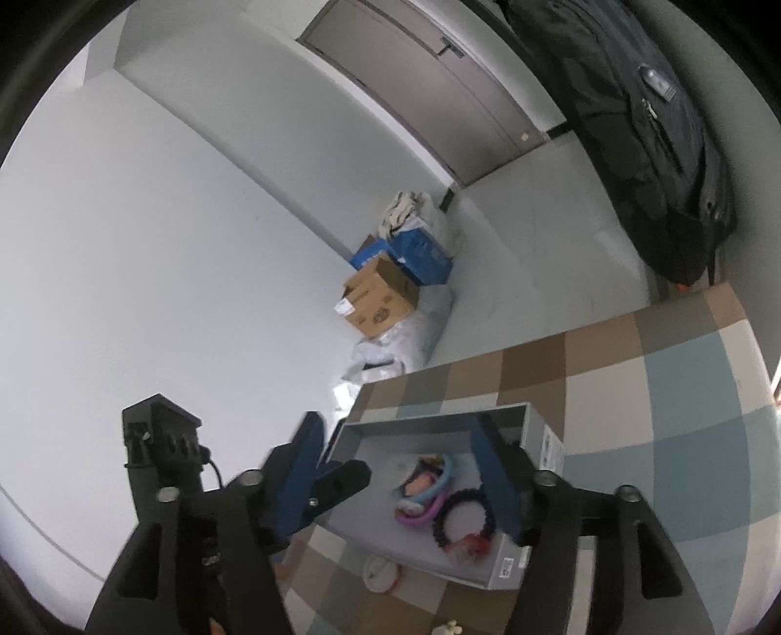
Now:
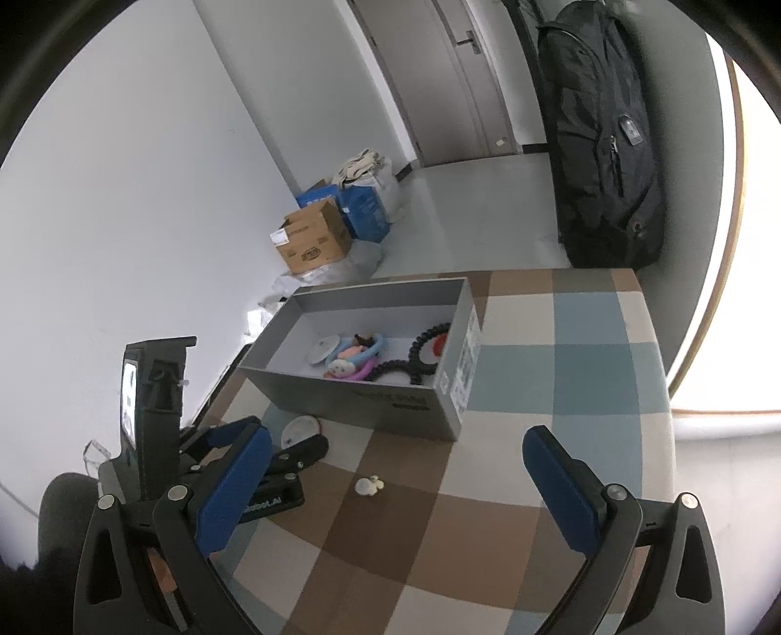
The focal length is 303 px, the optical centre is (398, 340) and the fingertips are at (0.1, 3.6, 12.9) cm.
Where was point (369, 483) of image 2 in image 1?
[446, 631]
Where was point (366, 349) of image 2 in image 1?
[436, 479]
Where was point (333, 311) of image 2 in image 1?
[392, 436]
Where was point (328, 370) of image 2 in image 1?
[399, 507]
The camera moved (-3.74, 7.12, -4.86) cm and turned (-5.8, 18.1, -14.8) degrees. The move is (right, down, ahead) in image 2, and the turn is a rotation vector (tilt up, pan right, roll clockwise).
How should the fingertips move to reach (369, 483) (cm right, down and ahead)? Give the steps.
Match in image 1: (446, 631)
Lens distortion: too large to triangulate
Depth by eye ≈ 18.1 cm
Right of the camera ≈ -1.9 cm
Down from the camera ≈ 9.3 cm
From the fingertips = (right, down, depth) - fingertips = (-1.9, 9.3, 18.1) - (0.1, 3.6, 12.9) = (-2.0, 5.7, 5.2) cm
Between the fingers? no
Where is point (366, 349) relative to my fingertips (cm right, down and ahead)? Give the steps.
Match in image 1: (436, 479)
Lens distortion: too large to triangulate
Depth by eye ≈ 25.6 cm
Right of the camera = (x - centre x) × depth / focal length = (366 - 398) × 25.6 / 303 = -2.7 cm
Down from the camera = (y - centre y) × depth / focal length = (349 - 340) × 25.6 / 303 = 0.8 cm
From the fingertips = (right, down, depth) - fingertips = (-2.7, 0.8, 25.6) - (0.1, 3.6, 12.9) = (-2.8, -2.8, 12.7) cm
Between the fingers? no
